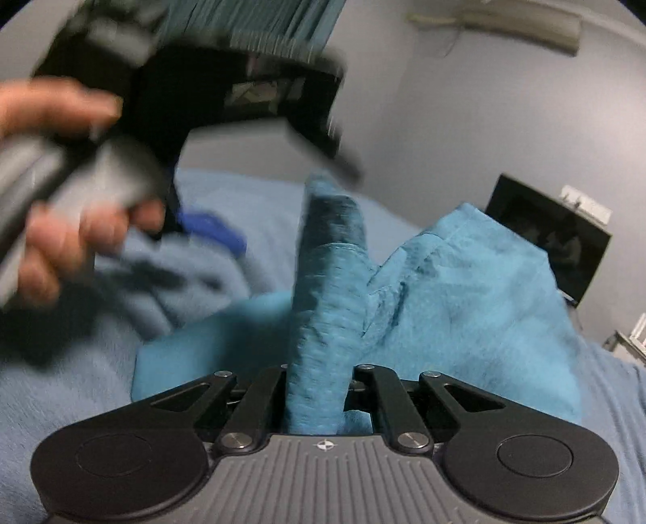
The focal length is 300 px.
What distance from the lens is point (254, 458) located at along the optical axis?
0.169ft

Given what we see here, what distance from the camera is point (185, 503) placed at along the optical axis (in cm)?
3.6

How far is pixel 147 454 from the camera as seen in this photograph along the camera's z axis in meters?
0.046

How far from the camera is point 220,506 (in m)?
0.037

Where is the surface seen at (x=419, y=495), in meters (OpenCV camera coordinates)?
(0.016, 0.038, 0.041)

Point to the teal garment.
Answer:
(464, 306)

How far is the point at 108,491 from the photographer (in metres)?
0.032

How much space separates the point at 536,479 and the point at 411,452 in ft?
0.089

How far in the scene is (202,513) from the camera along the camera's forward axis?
0.115 ft

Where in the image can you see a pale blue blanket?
[81, 403]

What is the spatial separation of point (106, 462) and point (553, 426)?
97mm

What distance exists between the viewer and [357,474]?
48mm

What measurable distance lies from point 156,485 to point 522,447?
0.233 feet

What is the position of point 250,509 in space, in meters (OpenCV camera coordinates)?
(-0.012, 0.038, 0.038)

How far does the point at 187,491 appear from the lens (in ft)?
0.126

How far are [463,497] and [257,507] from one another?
1.37 inches
